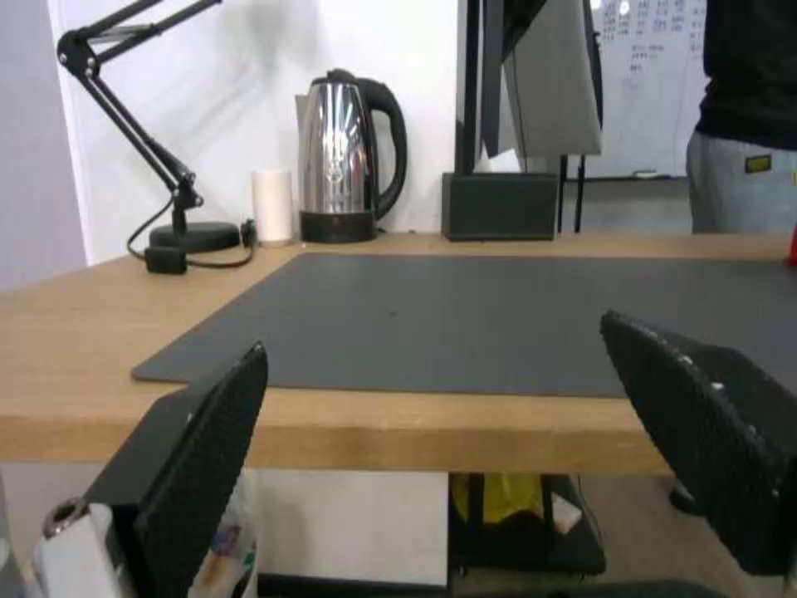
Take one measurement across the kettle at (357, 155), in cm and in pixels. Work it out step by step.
True size ≈ 20.3 cm
Edge pixels: (299, 155), (407, 155)
Apparent size = 407 - 299 = 108 px
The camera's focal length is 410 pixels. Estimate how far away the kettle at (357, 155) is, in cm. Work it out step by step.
Depth = focal length * true size / apparent size = 410 * 20.3 / 108 = 77.1 cm
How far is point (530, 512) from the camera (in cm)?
136.0
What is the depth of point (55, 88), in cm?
81.5
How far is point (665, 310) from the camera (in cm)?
35.7
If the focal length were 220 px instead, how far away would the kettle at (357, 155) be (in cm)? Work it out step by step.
Depth = focal length * true size / apparent size = 220 * 20.3 / 108 = 41.4 cm
